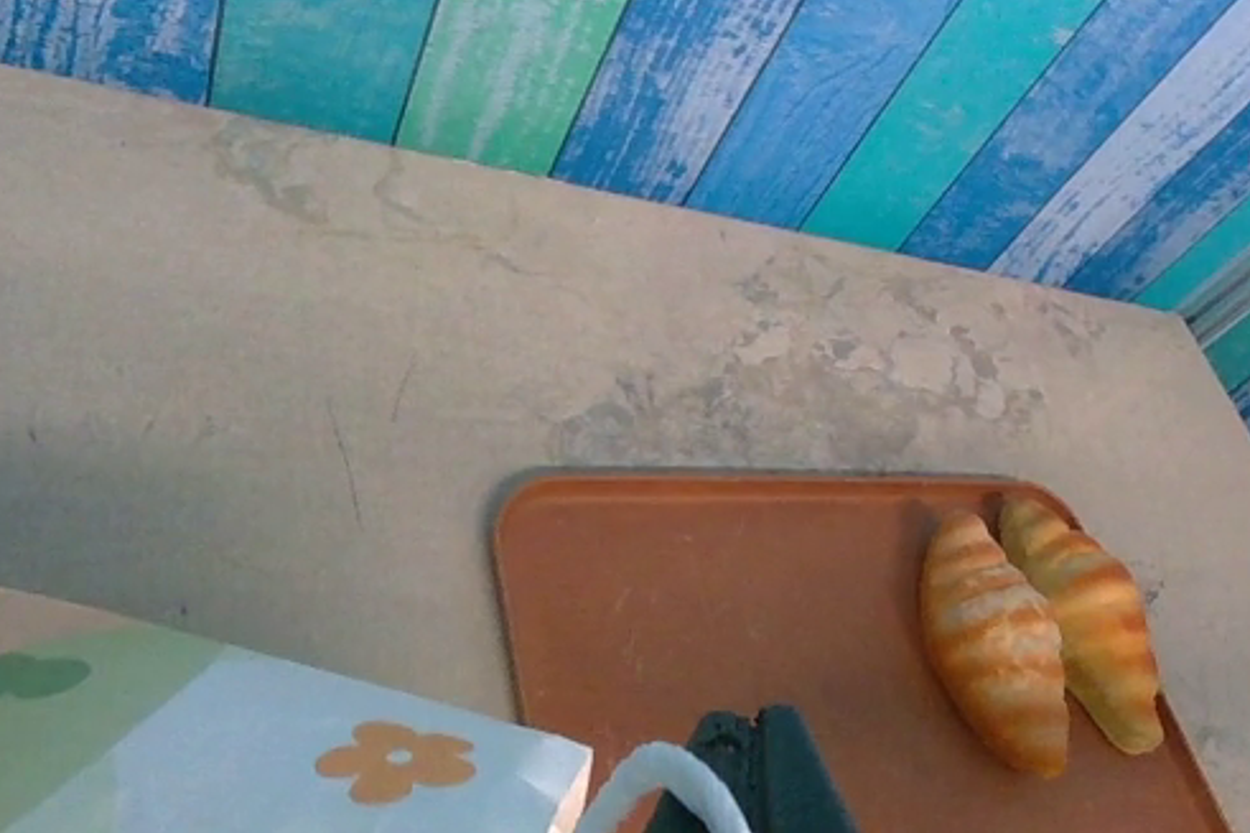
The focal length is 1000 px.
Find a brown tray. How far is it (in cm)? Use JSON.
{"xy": [668, 599], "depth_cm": 45.5}
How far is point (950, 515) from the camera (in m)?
0.553
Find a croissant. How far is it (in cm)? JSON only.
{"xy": [989, 630], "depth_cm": 48.9}
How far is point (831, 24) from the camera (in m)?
0.581
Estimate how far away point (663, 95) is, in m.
0.590
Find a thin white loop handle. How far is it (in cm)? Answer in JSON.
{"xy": [655, 765], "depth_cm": 8.3}
